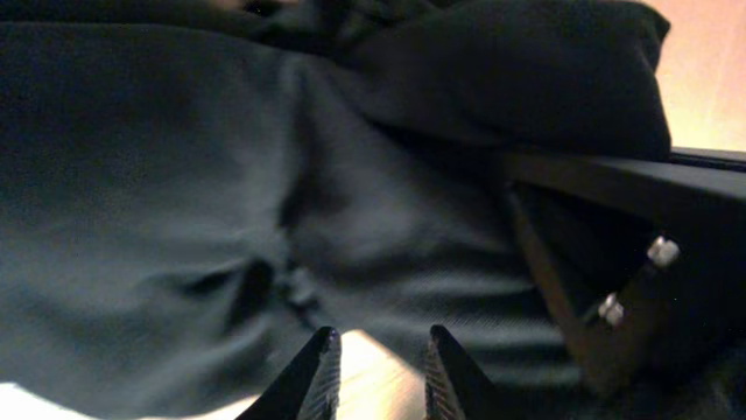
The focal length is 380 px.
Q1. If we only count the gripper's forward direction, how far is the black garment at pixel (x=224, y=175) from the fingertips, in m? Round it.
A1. Around 0.09 meters to go.

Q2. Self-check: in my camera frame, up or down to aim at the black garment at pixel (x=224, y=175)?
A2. Go up to aim at the black garment at pixel (x=224, y=175).

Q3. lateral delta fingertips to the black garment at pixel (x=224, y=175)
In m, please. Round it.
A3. 0.07 meters to the left.

